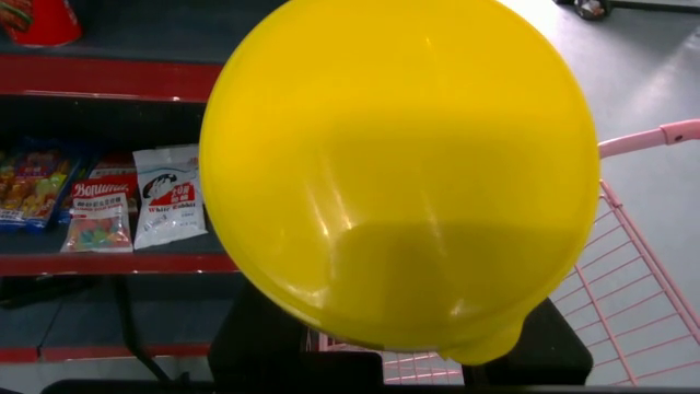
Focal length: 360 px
distance camera to pixel (660, 327) = 1.27 m
pixel (608, 124) depth (from camera) = 2.10 m
camera-to-pixel (675, 261) distance = 1.46 m
pixel (608, 124) / pixel (675, 261) distance = 0.97 m
camera depth of pixel (135, 207) = 0.74 m
shallower of pixel (117, 241) and pixel (88, 142) = pixel (117, 241)
pixel (687, 66) camera depth = 2.42 m
